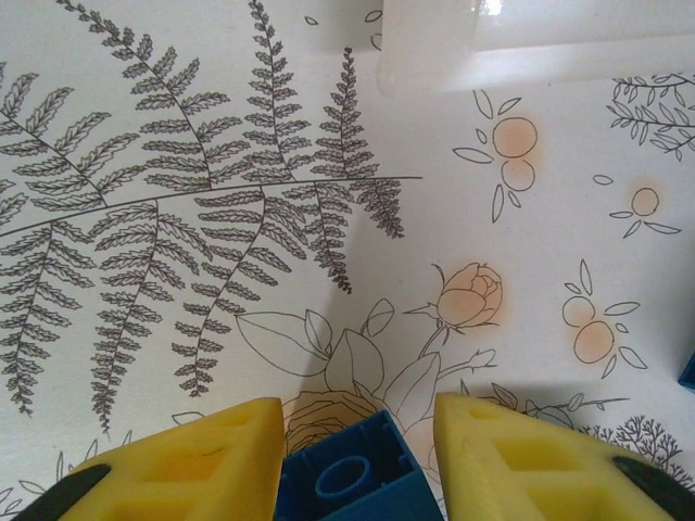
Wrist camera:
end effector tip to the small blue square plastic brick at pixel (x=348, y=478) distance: 1.3 centimeters
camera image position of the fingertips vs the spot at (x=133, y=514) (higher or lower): higher
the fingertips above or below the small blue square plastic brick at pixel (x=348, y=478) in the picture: above
